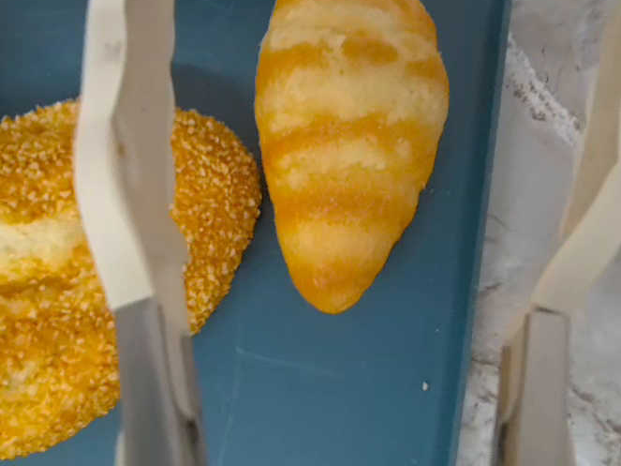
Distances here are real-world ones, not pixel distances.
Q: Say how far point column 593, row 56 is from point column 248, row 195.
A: I'd say 150 millimeters.
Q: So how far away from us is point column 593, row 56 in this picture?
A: Roughly 254 millimeters from the viewpoint.
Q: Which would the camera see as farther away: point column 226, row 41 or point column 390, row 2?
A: The more distant is point column 226, row 41.
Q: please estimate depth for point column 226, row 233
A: Point column 226, row 233 sits about 216 millimeters away.
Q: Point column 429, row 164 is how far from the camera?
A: Estimated at 221 millimeters.
